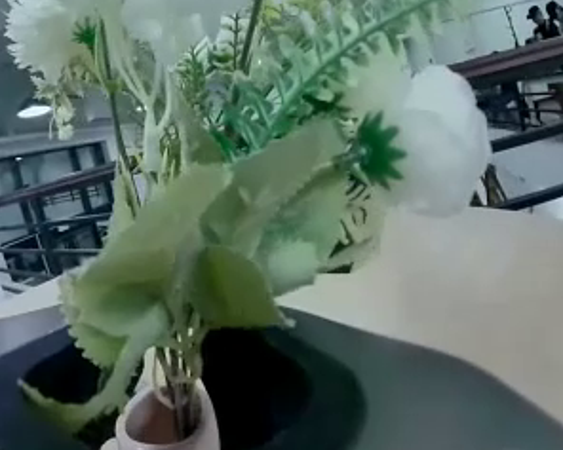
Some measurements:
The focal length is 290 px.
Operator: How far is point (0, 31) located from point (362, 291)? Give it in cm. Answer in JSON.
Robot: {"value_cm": 226.1}
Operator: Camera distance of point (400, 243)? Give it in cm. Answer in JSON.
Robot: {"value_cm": 46.3}
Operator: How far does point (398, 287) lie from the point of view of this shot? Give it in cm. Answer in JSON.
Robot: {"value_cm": 36.5}
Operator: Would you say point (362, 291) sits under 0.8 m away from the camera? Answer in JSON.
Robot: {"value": true}
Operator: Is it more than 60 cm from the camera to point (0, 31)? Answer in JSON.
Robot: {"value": true}
